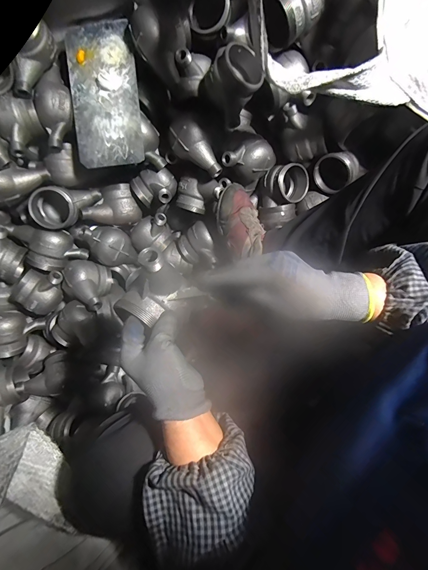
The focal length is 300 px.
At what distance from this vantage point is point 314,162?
60.0 cm

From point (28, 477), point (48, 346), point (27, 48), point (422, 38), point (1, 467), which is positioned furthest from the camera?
point (48, 346)

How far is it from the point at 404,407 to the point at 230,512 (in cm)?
16.7

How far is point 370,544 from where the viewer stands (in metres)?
0.177

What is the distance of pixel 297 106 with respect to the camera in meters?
0.539

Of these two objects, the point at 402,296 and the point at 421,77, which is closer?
the point at 402,296

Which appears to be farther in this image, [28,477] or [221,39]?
[221,39]

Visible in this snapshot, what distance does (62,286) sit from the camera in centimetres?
62.4

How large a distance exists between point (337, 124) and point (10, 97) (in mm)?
561

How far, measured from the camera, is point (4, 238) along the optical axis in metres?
0.567

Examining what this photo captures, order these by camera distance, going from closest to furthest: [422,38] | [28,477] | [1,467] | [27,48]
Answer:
[1,467] < [28,477] < [422,38] < [27,48]

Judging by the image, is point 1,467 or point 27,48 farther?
point 27,48

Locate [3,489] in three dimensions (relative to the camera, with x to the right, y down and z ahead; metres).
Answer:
(-0.181, 0.175, 0.259)

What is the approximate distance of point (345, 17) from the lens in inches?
20.49

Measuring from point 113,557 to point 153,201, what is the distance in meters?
0.564

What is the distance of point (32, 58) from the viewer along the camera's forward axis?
1.593 feet

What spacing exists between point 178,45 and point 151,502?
0.630 m

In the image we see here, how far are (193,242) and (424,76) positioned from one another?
44.9 centimetres

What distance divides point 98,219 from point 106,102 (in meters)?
0.215

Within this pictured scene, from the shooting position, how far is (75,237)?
657 mm

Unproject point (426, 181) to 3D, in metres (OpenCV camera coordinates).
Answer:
(0.244, -0.118, 0.347)

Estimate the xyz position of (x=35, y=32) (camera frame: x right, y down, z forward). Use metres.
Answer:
(-0.285, -0.405, 0.484)

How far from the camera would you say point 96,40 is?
1.684 ft
